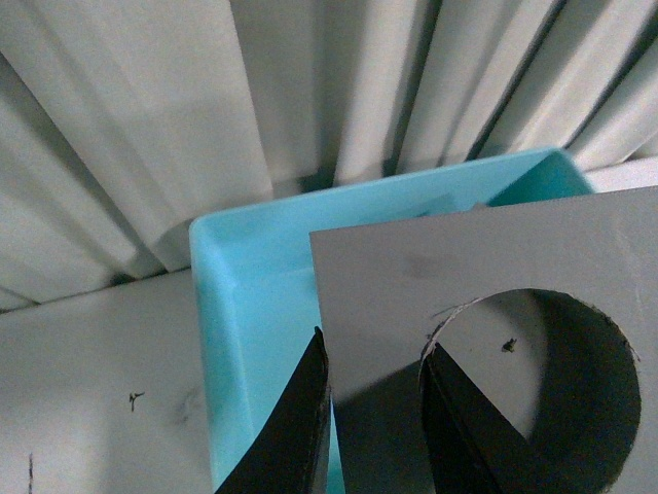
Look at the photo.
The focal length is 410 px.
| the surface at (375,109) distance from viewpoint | 28.8 centimeters |
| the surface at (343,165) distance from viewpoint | 32.8 centimeters |
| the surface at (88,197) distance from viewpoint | 27.6 centimeters |
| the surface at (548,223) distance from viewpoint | 9.3 centimeters |
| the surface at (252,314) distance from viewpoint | 37.5 centimeters |
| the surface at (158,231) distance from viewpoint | 32.2 centimeters |
